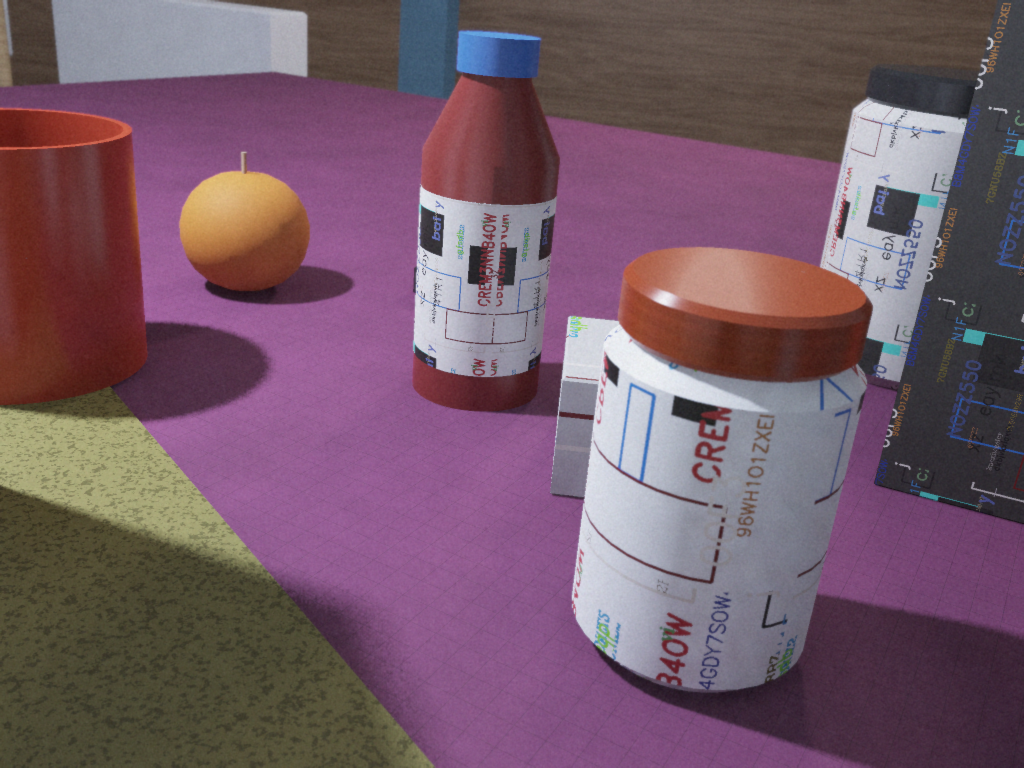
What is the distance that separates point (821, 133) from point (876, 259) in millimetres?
2667

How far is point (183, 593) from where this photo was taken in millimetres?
261

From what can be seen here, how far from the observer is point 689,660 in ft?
0.766

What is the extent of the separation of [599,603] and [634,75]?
2.878 meters

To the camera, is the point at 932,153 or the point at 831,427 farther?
the point at 932,153

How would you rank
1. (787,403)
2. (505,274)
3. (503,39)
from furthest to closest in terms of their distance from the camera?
(505,274)
(503,39)
(787,403)

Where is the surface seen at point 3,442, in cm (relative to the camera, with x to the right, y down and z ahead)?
(-17.2, 2.0, 32.9)

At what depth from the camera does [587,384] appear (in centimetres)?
31.3

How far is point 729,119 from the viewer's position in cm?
292.4

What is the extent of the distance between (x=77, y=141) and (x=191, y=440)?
0.146 meters

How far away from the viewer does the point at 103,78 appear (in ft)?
5.193

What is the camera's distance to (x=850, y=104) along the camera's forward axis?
2.847 metres

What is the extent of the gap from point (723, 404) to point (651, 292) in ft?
0.096

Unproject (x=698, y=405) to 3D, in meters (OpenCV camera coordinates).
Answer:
(0.040, 0.005, 0.210)

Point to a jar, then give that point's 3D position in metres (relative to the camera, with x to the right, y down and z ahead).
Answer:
(717, 463), at (0.045, 0.017, 0.213)

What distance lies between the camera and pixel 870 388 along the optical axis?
44.4cm

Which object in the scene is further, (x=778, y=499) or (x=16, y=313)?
(x=16, y=313)

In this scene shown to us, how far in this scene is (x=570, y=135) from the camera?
106.8 centimetres
